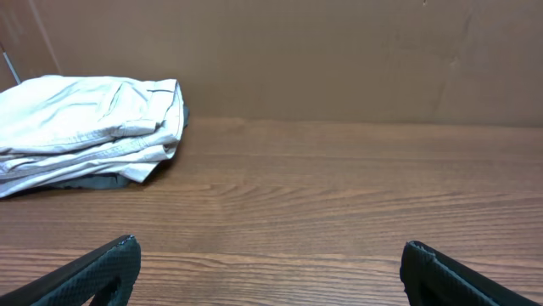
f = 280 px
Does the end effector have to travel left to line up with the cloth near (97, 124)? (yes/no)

yes

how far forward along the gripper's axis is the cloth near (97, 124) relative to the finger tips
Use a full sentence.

Only counting the approach direction, the cloth near (97, 124) is forward of the fingertip plane by 292 mm.

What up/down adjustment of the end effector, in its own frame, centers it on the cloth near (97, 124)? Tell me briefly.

It's 60 mm down.

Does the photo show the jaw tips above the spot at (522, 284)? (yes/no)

Yes.

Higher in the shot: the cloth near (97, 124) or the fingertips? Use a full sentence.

The cloth near (97, 124) is higher in the shot.

